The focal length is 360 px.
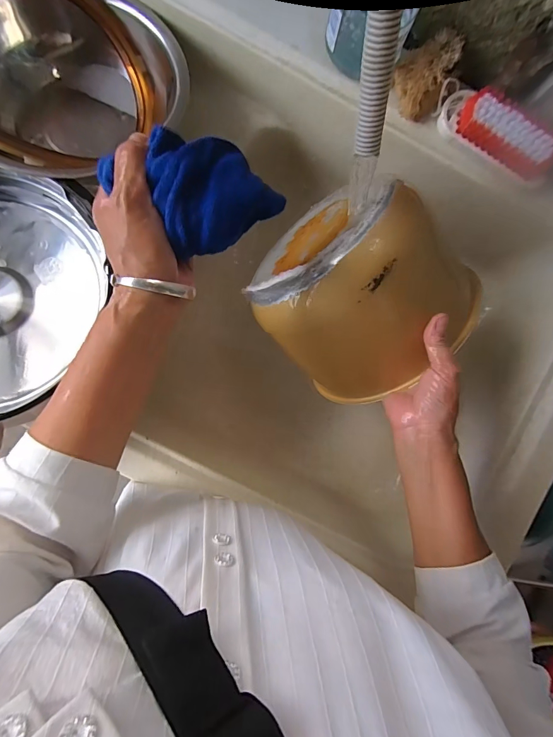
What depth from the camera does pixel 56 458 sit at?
0.248 metres

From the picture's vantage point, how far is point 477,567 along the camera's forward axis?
31.5 centimetres

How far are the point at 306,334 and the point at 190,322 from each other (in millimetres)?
297

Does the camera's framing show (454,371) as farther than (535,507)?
No

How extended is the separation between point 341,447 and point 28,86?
0.633m

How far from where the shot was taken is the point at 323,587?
22.6 cm

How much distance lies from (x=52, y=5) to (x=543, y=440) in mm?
729

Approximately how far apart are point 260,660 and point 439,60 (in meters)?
0.544

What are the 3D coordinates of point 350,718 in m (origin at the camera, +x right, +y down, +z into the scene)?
(0.034, 0.159, 0.165)

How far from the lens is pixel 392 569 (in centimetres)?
41.7

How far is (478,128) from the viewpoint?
392 mm

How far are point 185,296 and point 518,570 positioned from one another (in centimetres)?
142.4

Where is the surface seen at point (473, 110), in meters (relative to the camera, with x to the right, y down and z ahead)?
(0.210, -0.276, 0.388)

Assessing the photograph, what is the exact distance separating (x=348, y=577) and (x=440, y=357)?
0.676ft

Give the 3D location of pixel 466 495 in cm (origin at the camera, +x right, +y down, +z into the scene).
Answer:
(17.3, 11.5, 33.0)

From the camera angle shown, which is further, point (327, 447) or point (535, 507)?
point (327, 447)

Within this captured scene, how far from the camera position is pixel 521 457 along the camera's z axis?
0.430 metres

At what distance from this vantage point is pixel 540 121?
411 millimetres

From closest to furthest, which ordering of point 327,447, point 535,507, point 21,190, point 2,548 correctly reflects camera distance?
1. point 2,548
2. point 21,190
3. point 535,507
4. point 327,447

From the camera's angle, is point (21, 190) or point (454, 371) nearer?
point (454, 371)

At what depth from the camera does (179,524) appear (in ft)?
0.905

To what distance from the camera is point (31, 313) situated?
1.273 ft

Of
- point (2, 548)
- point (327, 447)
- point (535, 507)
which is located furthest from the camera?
point (327, 447)
